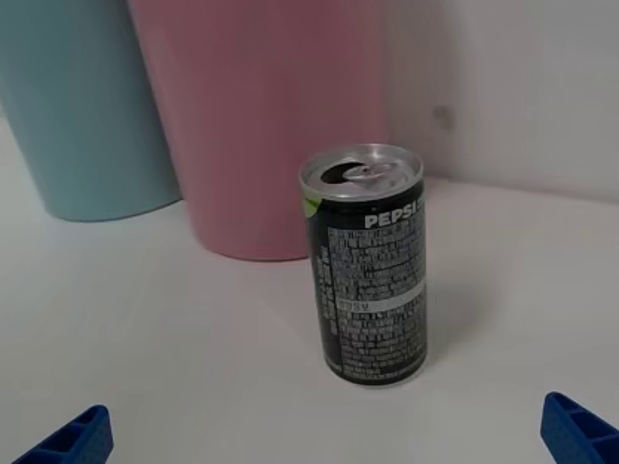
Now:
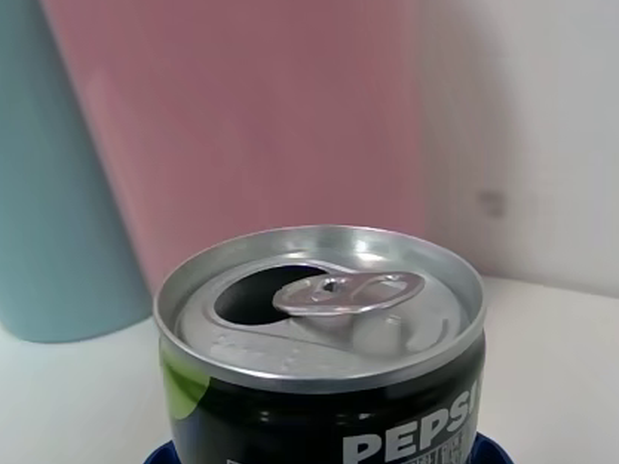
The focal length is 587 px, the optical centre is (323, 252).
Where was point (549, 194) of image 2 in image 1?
[486, 108]
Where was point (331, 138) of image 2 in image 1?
[312, 37]
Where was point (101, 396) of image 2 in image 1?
[133, 253]
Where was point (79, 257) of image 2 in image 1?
[118, 148]
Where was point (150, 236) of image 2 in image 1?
[180, 113]
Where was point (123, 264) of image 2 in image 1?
[151, 158]
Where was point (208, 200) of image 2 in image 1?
[224, 81]
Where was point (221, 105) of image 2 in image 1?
[236, 8]
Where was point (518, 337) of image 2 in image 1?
[457, 215]
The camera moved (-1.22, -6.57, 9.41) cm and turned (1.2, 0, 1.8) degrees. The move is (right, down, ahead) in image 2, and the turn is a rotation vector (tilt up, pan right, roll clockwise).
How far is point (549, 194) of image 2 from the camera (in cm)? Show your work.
In image 1: (486, 108)
Lens distortion: small
With the camera's turn undone = (486, 108) rotated by (-1.2, 0, -1.8) degrees = (481, 116)
Parallax in y = 116 − 194 = -78 px
Pixels from centre = 116 − 252 = -136 px
Depth = (focal length × move down − pixels from centre × move ahead) / parallax = (587 × (-6.57) − (-136) × 9.41) / (-78) = (-3856.59 − (-1279.76)) / (-78) = -2576.83 / (-78) = 33.0 cm
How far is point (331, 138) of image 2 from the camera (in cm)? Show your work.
In image 1: (312, 37)
Lens distortion: small
With the camera's turn undone = (312, 37) rotated by (-1.2, 0, -1.8) degrees = (306, 51)
Parallax in y = 51 − 138 = -87 px
Pixels from centre = 51 − 252 = -201 px
Depth = (focal length × move down − pixels from centre × move ahead) / parallax = (587 × (-6.57) − (-201) × 9.41) / (-87) = (-3856.59 − (-1891.41)) / (-87) = -1965.18 / (-87) = 22.6 cm
